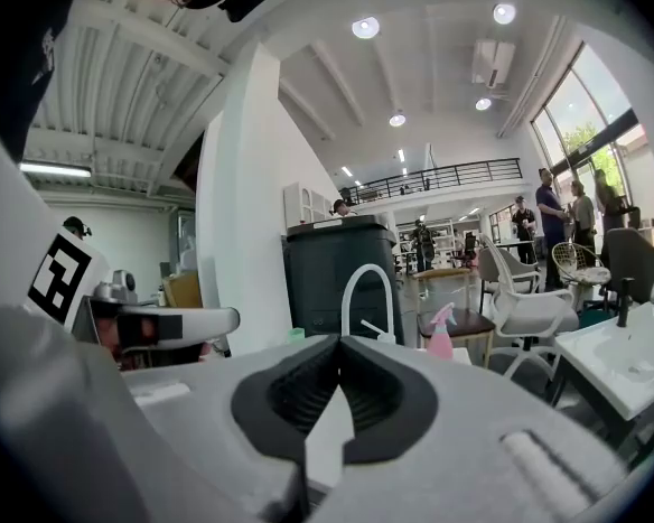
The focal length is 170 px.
Judging by eye, the white tap seen at <390, 306> is 0.5 meters from the camera.
Of pixel <351, 136> and pixel <293, 300>, the lower depth value goes to pixel <293, 300>.
The camera sees pixel <458, 203> at a depth of 4.6 meters.
The actual distance between the white tap seen at <390, 306> and pixel <351, 136> is close to 6.7 meters.
Ranking pixel <308, 242> and pixel <306, 214> by depth, the farther comes out as pixel <306, 214>.
Pixel <298, 302> sits 0.9 meters from the camera.
Pixel <427, 164> sits 5.0 meters from the camera.
